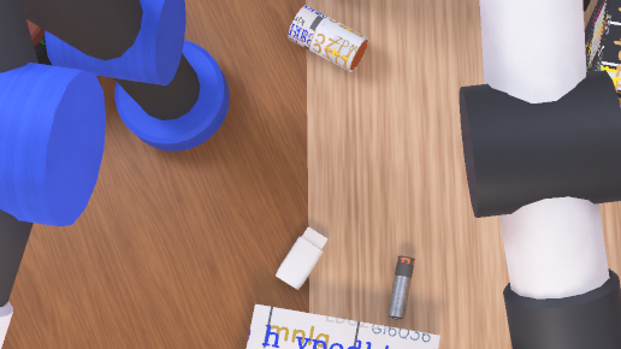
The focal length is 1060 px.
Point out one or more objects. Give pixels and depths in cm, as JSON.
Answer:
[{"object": "plug", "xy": [302, 258], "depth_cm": 87.6}, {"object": "battery", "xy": [327, 37], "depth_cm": 89.2}]

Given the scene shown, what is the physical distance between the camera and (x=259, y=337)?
84.4 cm

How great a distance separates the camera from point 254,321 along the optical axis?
84.7cm

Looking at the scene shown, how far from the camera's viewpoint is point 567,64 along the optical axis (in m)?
0.481

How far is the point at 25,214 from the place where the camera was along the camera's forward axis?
46.2cm

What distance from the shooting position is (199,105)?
88.9 cm

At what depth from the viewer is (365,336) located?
836 millimetres

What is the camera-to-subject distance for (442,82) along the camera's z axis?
2.979ft

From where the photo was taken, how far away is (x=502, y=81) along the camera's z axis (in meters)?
0.488

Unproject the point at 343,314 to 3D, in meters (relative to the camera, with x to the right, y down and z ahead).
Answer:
(0.027, 0.115, 0.876)
